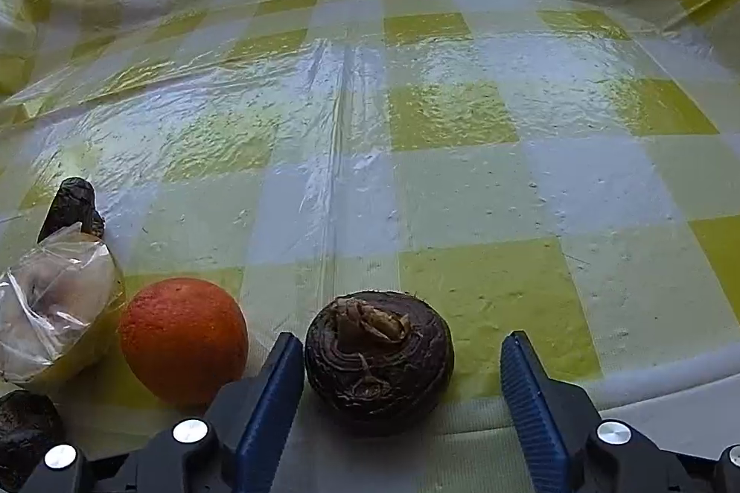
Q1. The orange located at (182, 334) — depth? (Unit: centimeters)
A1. It's 10.7 centimeters away.

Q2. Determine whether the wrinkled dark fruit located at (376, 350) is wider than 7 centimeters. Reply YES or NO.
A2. NO

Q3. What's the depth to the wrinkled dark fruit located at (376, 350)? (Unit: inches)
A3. That's 4.3 inches.

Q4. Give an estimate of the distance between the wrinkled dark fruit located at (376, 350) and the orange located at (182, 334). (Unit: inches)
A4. I'd say 2.0 inches.

